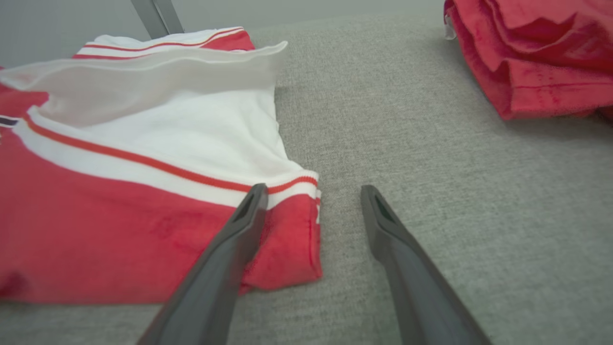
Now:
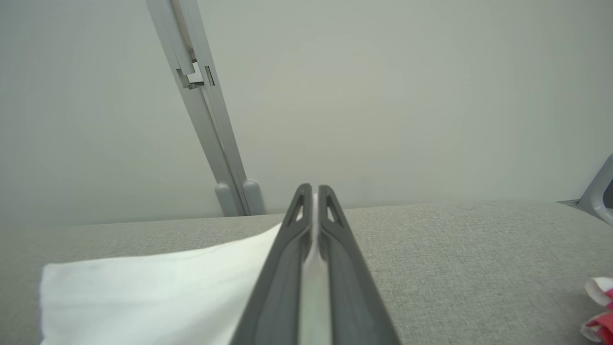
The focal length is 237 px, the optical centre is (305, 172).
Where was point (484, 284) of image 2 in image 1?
[382, 26]
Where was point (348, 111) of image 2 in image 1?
out of view
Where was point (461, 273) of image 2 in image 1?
[364, 24]
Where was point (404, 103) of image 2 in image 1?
out of view
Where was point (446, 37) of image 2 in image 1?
out of view
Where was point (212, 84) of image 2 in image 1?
out of view
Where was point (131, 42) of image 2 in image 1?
out of view
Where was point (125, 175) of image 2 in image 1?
[64, 56]
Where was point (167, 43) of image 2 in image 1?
out of view
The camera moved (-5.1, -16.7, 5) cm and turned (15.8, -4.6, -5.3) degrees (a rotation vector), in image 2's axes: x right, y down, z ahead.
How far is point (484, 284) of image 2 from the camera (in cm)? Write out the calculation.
In image 1: (382, 26)
Lens distortion: small
Without the rotation = (382, 26) rotated by (-15.8, 4.6, 5.3) degrees = (403, 109)
Disparity in y = 109 − 284 = -175 px
Pixels from centre = 109 − 172 = -63 px
Depth = (focal length × move down − pixels from centre × move ahead) ÷ disparity = (237 × (-16.7) − (-63) × 5) ÷ (-175) = (-3957.9 − (-315)) ÷ (-175) = -3642.9 ÷ (-175) = 20.8 cm
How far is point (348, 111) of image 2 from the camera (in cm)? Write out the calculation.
In image 1: out of view, so can't triangulate
Estimated depth ≈ 49.4 cm
